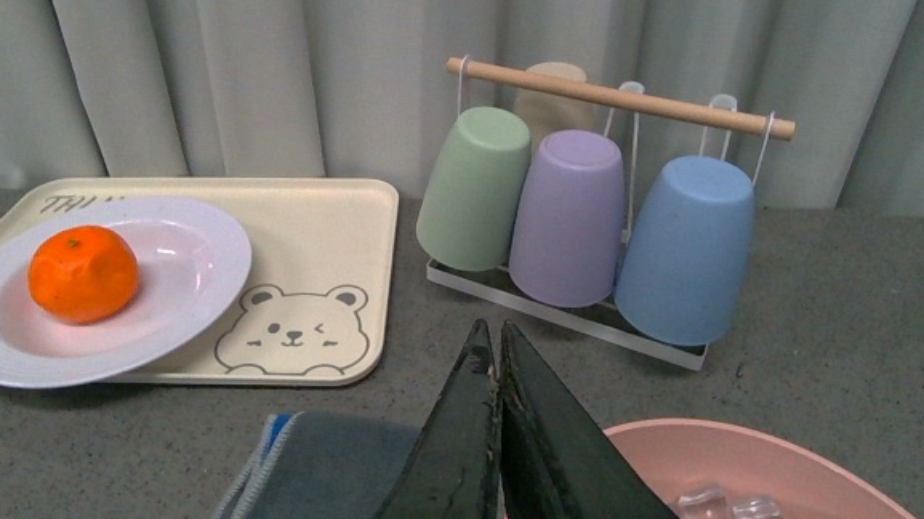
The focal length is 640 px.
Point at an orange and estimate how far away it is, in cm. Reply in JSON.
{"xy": [82, 273], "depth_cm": 46.9}
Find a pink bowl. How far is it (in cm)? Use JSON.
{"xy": [729, 498], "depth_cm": 30.0}
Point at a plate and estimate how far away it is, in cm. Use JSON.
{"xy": [184, 284], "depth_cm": 54.0}
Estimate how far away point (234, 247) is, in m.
0.534
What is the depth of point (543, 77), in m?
0.490
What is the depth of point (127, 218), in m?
0.576
